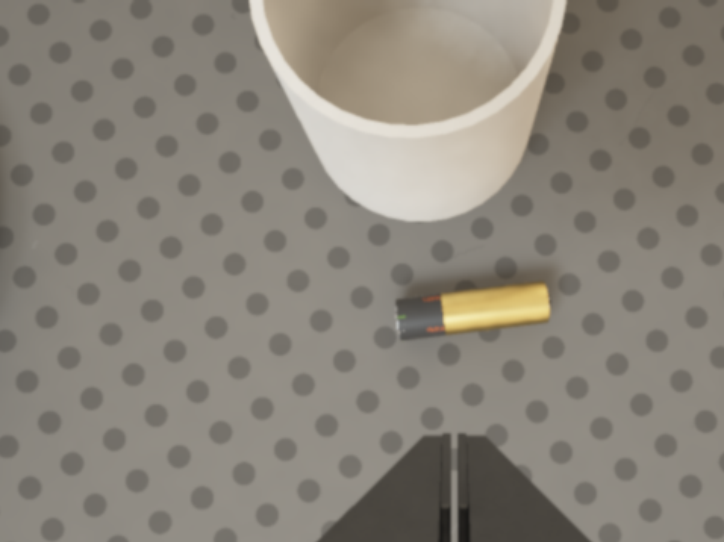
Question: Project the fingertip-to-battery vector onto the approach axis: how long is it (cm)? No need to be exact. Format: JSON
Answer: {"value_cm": 11}

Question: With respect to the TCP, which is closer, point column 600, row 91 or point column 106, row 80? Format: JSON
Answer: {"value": "point column 600, row 91"}

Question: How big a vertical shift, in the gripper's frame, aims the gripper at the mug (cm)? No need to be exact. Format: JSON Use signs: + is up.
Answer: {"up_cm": 6}

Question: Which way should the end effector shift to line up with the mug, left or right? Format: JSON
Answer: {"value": "left"}

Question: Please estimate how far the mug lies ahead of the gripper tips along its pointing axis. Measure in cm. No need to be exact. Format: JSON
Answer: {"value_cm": 16}

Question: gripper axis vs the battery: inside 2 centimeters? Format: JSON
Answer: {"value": true}

